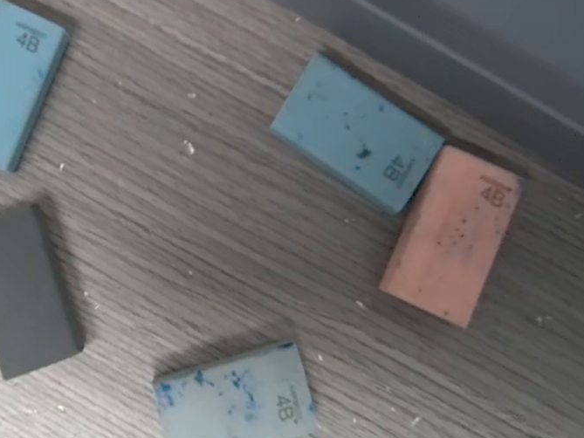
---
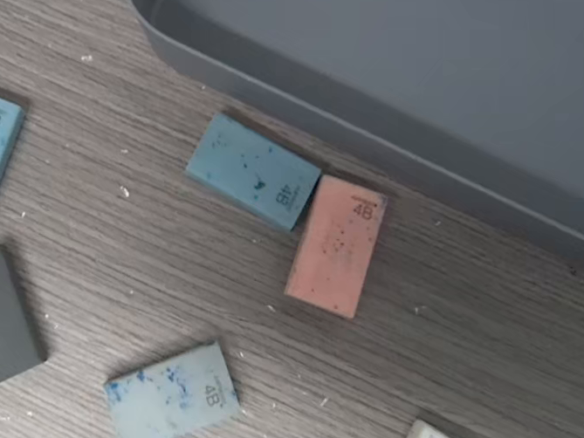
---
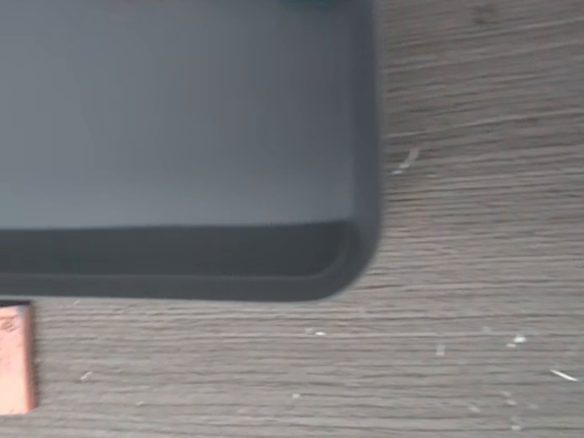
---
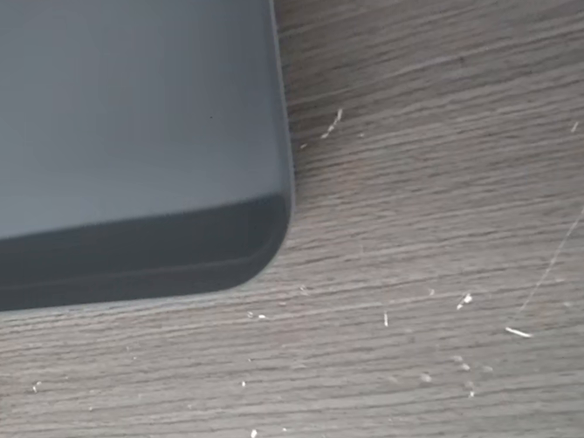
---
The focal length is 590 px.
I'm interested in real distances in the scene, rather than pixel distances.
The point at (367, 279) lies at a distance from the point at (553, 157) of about 2.7 inches.
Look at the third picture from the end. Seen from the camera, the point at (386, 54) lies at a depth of 9.5 inches.
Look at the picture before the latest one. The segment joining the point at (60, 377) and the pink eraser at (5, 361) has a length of 1.0 inches.
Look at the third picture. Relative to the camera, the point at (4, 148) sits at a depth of 10.3 inches.
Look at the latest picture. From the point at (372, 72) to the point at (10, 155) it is 6.1 inches.
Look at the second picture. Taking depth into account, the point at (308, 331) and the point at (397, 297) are 1.4 inches apart.
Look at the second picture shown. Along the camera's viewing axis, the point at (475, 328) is 9.2 inches out.
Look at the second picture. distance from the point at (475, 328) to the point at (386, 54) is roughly 4.0 inches
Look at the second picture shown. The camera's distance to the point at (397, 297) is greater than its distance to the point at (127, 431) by 1.3 inches.
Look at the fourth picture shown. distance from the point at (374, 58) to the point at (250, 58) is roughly 1.8 inches
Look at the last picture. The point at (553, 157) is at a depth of 8.4 inches.
